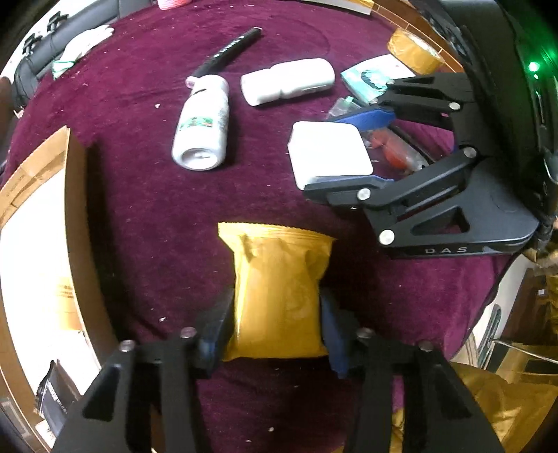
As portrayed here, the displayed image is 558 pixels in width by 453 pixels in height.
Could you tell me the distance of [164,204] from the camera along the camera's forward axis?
0.155 metres

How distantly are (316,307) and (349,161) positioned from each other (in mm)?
95

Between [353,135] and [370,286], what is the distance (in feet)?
0.385

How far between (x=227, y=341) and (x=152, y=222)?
118 millimetres

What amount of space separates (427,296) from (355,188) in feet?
0.440

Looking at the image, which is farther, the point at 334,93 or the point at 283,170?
the point at 334,93

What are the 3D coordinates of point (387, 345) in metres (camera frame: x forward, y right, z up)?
(0.070, 0.045, -0.044)

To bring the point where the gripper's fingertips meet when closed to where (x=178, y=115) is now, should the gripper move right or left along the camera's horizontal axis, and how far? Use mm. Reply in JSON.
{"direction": "left", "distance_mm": 99}

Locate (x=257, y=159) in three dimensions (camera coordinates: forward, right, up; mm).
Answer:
(169, -17, 63)

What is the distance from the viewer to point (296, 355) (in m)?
0.095

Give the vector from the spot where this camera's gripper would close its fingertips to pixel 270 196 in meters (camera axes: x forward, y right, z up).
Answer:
(0.033, -0.005, 0.065)

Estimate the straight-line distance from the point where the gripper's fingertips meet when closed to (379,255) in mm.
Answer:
92

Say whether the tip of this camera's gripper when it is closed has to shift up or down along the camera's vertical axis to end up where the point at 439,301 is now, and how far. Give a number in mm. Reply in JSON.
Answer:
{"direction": "down", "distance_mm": 30}

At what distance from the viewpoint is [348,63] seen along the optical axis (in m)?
0.204

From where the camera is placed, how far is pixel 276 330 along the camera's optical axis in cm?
9.5

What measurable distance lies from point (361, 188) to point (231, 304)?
9.4 centimetres

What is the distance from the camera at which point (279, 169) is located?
0.554 feet

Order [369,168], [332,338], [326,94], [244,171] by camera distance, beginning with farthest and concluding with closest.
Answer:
[326,94], [244,171], [369,168], [332,338]

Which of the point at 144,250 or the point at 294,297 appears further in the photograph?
the point at 144,250

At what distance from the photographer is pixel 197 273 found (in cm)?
14.7

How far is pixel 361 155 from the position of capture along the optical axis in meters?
0.132

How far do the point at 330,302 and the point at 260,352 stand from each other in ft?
0.139

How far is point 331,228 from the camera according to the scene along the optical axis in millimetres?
163

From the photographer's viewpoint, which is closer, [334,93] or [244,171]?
[244,171]

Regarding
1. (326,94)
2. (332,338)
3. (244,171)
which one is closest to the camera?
(332,338)

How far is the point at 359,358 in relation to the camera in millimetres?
66

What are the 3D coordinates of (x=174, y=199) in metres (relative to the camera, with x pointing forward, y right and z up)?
(0.157, -0.083, 0.030)
